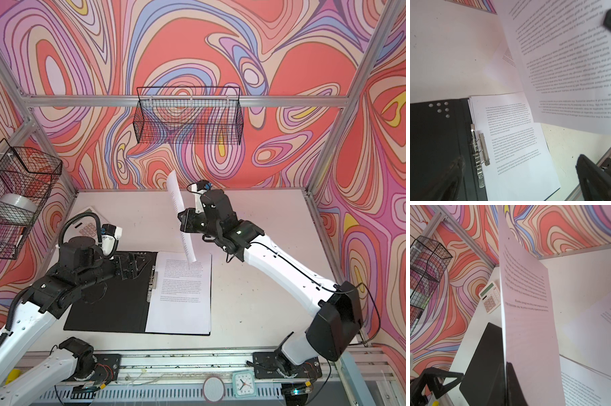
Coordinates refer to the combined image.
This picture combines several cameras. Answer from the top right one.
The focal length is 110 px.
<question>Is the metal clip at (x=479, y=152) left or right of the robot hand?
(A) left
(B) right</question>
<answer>(A) left</answer>
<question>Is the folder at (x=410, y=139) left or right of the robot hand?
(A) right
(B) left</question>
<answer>(B) left</answer>
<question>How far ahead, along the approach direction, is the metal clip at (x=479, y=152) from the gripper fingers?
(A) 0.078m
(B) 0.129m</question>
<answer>(B) 0.129m</answer>
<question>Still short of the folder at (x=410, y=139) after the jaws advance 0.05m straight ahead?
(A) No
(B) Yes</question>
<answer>(B) Yes</answer>
